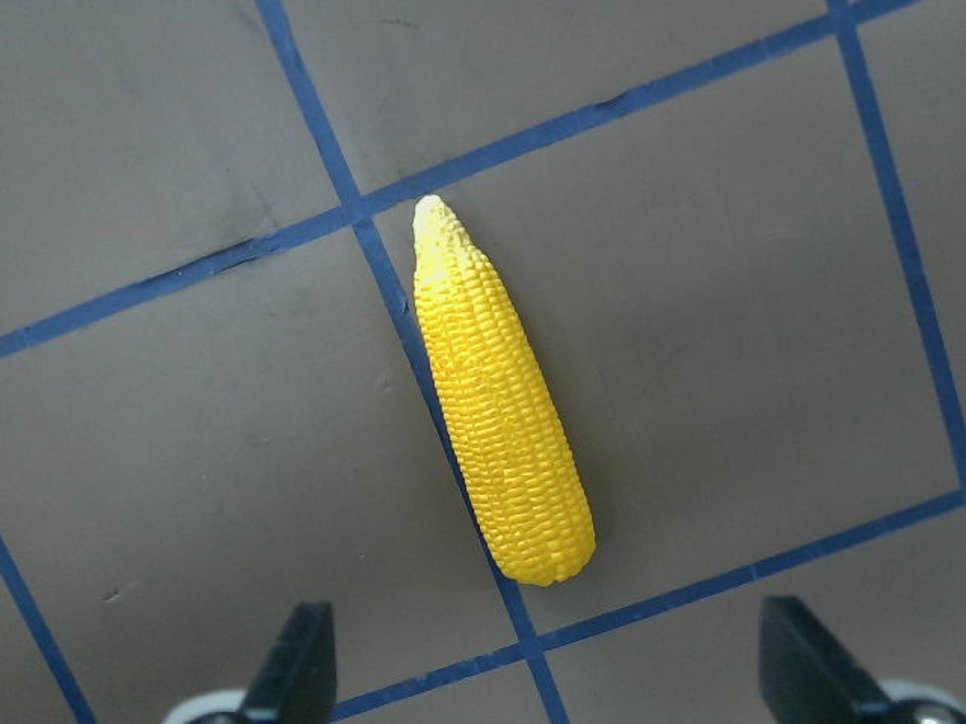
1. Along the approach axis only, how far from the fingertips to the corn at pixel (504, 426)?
Around 14.4 cm
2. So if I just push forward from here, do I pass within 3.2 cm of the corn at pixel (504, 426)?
Yes
